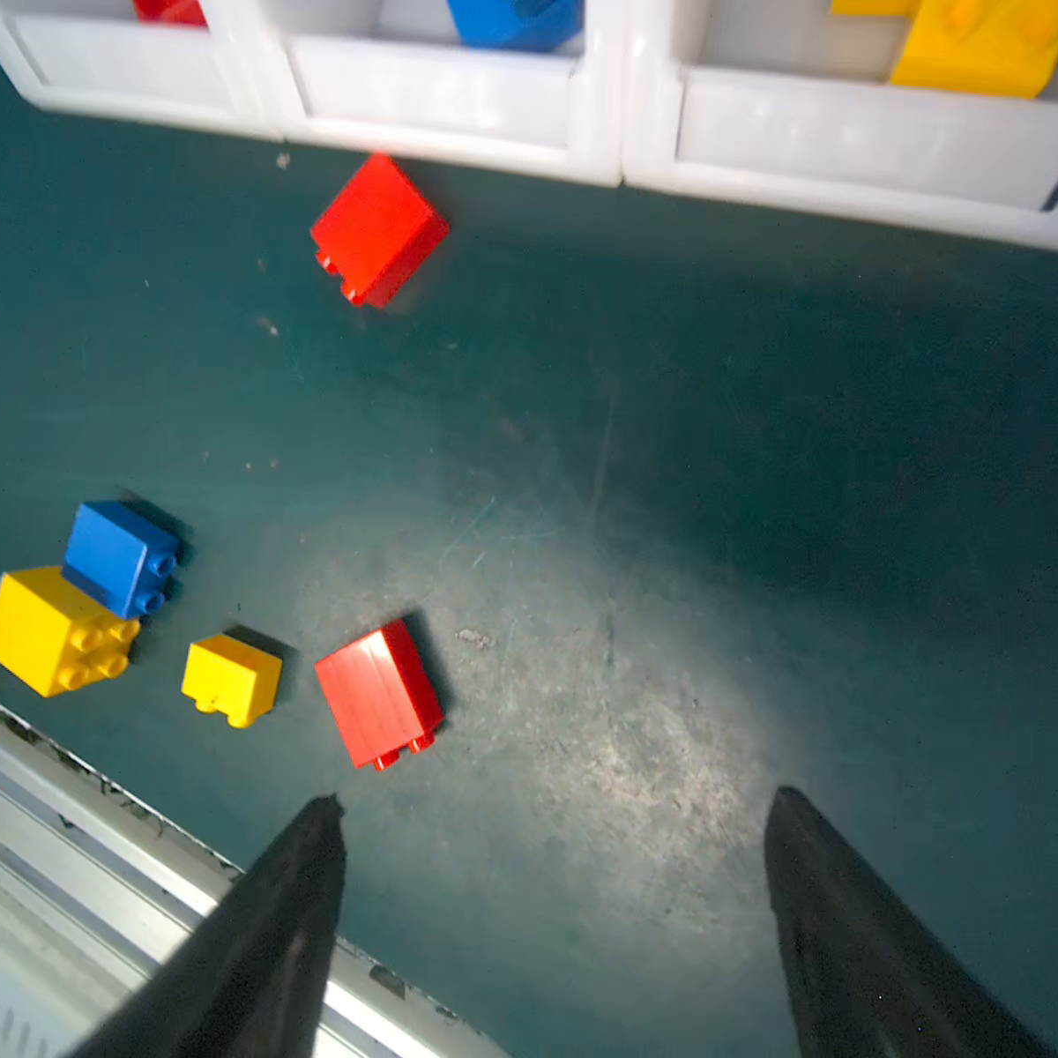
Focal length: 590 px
Moving the blue brick at pixel 122,556 the greatest distance sideways to touch a side border, which border, right or left, would it touch?

right

To find the blue brick at pixel 122,556 in a copy of this photo flipped top-to-bottom, should you look on the left or right?

left

A person stands in front of the camera, facing it. Which of their hands, left or right, is nearer to the yellow brick at pixel 57,641?

right

